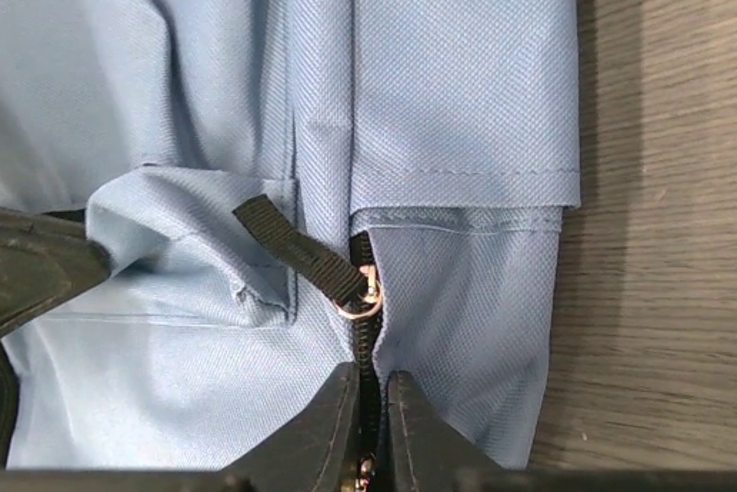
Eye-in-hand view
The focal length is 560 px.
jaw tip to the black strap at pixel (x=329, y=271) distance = 0.031 metres
